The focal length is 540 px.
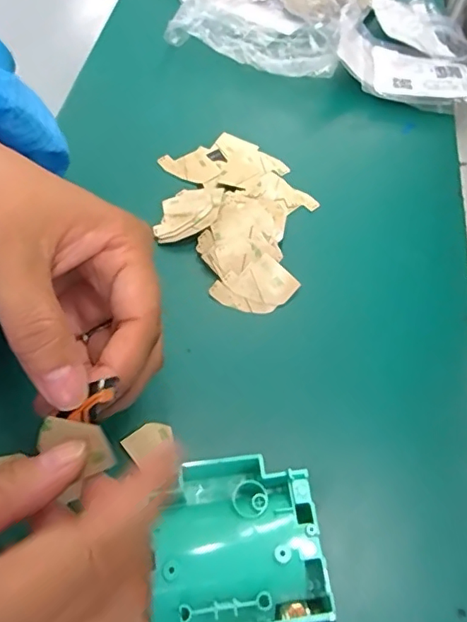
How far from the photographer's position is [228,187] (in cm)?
35.2

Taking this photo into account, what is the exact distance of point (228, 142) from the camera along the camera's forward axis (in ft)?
1.241

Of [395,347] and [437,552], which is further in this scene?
[395,347]

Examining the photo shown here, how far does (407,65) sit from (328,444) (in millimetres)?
321

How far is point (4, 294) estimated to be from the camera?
0.188 m

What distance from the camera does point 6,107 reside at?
24.2cm

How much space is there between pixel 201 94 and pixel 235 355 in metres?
0.233

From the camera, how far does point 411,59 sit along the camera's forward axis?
16.87 inches

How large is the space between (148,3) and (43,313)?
402 mm

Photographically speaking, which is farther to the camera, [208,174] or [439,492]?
[208,174]

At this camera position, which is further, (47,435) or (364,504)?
(364,504)

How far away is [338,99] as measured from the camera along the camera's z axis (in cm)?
40.5

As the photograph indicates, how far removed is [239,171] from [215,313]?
110 millimetres

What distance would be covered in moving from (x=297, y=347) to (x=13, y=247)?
0.173m

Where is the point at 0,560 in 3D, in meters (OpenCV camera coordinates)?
(-0.059, 0.062, 0.143)

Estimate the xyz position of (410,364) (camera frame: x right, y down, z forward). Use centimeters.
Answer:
(10.2, 3.0, 31.2)

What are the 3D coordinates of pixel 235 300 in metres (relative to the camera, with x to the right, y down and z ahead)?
(0.002, -0.007, 0.319)

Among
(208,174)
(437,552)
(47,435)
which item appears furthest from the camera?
(208,174)

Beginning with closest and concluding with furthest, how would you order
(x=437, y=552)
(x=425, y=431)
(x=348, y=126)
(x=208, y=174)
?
(x=437, y=552) → (x=425, y=431) → (x=208, y=174) → (x=348, y=126)

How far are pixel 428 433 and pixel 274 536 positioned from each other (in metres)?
0.111

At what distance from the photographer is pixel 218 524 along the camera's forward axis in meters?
0.229

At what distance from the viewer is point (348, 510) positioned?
278 mm

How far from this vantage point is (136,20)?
1.545ft
